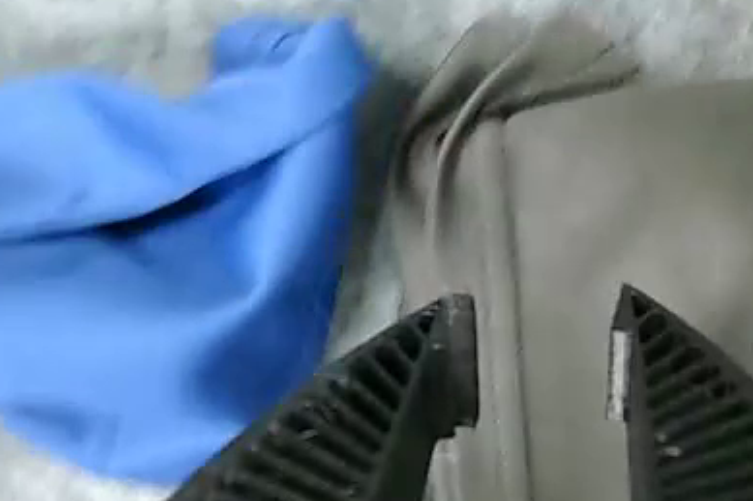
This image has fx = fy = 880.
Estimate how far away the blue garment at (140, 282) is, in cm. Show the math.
Actual size ~ 7.5 cm
Endpoints: (140, 89), (140, 478)
Size in pixels = 478 - 89 = 389 px
Distance from the camera = focal length * actual size / size in pixels = 880 * 7.5 / 389 = 17.0 cm
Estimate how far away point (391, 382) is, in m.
0.110
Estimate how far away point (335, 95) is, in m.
0.148
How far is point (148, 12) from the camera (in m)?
0.175
